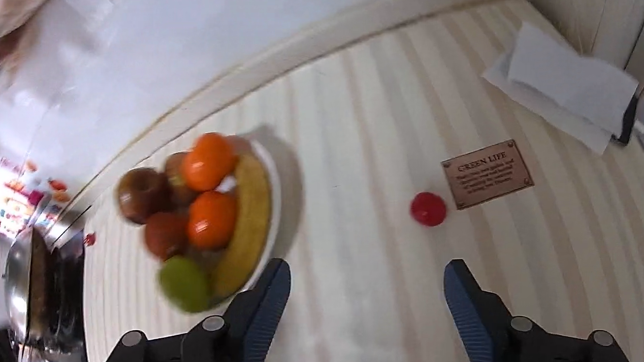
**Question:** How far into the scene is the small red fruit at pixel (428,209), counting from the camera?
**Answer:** The small red fruit at pixel (428,209) sits about 0.239 m away.

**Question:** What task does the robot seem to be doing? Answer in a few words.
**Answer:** Probably picking up an item from the table

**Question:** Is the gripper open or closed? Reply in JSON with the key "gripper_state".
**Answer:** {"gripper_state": "open"}

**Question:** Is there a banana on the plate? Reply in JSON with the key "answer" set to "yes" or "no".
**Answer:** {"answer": "yes"}

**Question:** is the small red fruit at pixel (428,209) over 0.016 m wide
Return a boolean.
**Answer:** true

